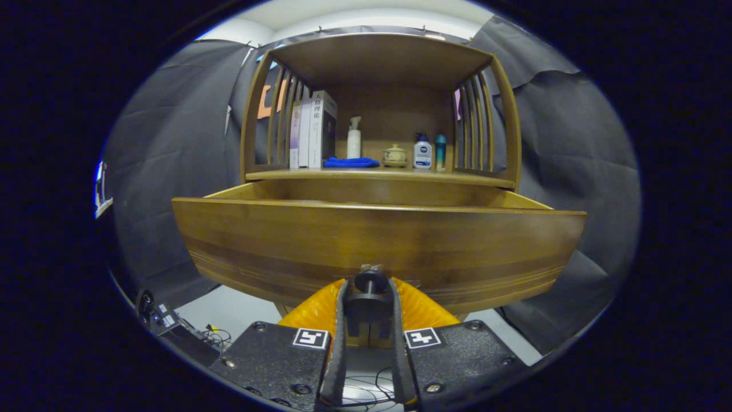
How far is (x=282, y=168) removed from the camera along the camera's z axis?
45.0 cm

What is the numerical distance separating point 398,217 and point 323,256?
0.225ft

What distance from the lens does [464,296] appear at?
149mm

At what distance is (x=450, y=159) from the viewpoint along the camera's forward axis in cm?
59.6

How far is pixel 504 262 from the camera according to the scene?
13.8 cm

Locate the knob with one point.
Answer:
(370,281)

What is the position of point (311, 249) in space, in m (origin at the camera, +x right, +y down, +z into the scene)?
(-0.048, 0.037, 0.138)

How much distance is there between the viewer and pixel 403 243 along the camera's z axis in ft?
0.441

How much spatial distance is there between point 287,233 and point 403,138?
57.4 centimetres

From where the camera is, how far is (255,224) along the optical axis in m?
0.135

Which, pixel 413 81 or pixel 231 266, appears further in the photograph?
pixel 413 81

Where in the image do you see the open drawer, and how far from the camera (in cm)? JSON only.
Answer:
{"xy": [377, 240], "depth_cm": 13.4}

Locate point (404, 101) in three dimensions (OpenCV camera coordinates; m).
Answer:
(0.118, -0.443, 0.547)

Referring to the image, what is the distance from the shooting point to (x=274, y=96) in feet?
1.110

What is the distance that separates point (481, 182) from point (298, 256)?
0.998 ft

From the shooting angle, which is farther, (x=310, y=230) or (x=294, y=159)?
(x=294, y=159)

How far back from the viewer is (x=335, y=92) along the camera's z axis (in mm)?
546

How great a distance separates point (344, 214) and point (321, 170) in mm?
221

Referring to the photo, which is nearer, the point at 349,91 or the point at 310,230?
the point at 310,230
